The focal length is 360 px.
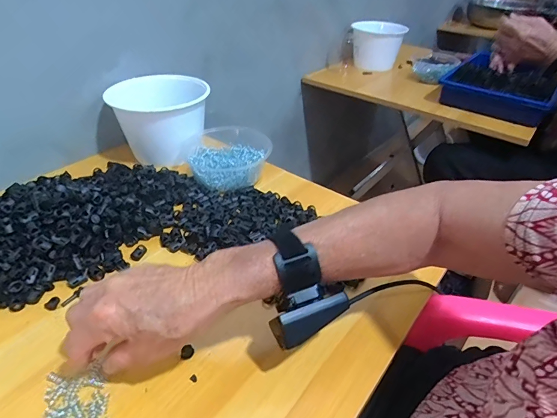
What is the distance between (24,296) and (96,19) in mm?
447

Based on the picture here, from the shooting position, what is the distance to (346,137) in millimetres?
1548

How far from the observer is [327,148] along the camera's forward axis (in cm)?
162.1

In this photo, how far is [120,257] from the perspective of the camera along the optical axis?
0.45 meters

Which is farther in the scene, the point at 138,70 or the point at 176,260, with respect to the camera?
the point at 138,70

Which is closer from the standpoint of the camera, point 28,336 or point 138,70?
point 28,336

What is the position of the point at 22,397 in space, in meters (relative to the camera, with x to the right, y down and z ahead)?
(-0.227, 0.167, 0.329)

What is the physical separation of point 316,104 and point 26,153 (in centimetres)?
106.4

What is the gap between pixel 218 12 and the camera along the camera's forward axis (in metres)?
0.76

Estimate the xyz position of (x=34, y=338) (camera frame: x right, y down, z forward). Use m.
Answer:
(-0.246, 0.131, 0.374)

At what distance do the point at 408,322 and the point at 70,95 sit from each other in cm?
61.6

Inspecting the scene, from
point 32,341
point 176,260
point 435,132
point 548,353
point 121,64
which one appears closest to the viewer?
point 548,353

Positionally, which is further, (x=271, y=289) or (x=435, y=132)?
(x=435, y=132)

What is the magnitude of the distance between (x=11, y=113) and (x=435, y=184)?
2.000 feet

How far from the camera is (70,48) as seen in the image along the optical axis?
0.59 m

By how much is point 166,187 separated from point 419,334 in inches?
16.05

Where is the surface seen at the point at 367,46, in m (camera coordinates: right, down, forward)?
(0.267, -0.487, 1.083)

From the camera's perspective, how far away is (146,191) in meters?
0.55

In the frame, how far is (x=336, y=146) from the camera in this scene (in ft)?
5.28

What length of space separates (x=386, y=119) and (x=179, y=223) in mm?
1107

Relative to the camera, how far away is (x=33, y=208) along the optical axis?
45.4 cm

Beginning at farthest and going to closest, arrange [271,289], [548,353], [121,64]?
[121,64]
[271,289]
[548,353]

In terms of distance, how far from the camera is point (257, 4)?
0.81 metres
